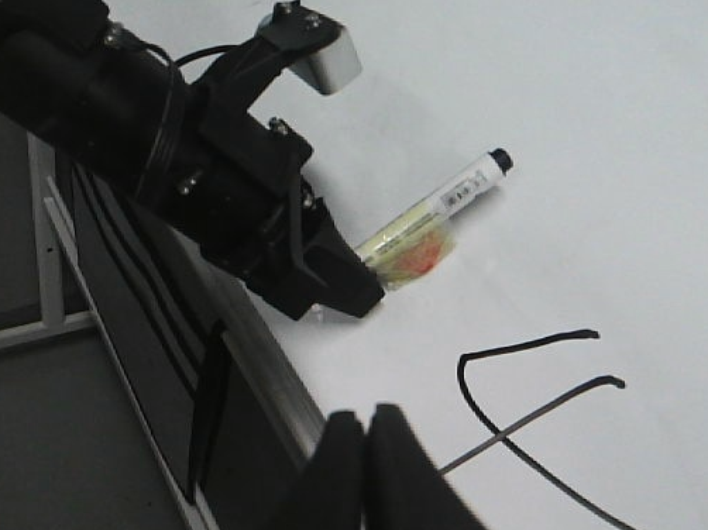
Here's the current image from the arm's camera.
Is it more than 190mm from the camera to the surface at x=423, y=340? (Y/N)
Y

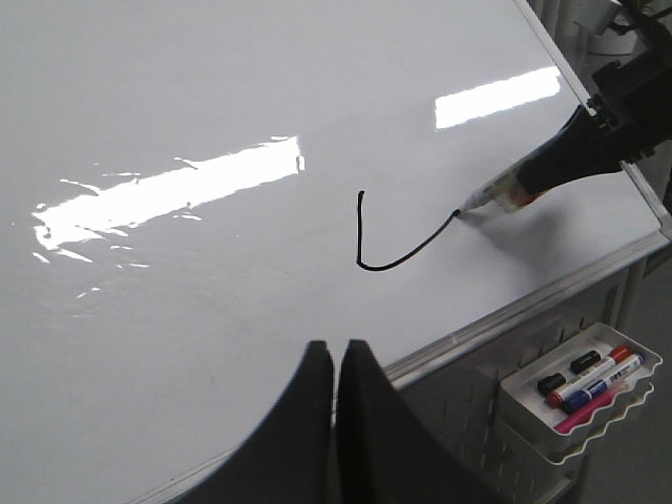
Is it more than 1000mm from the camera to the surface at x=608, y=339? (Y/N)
N

